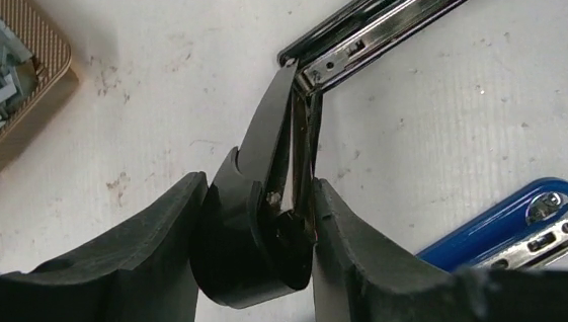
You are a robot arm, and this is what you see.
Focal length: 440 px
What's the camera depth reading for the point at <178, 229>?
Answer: Around 10.2 centimeters.
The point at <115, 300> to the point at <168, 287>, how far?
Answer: Around 3.0 centimeters.
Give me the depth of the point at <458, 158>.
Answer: Around 25.0 centimeters.
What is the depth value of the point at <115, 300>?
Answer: Around 6.2 centimeters.
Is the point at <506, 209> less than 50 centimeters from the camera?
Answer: Yep.
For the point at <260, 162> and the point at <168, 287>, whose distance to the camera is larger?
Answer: The point at <260, 162>.
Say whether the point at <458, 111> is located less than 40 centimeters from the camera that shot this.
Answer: Yep.
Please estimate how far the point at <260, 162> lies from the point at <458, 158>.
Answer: Around 15.5 centimeters.
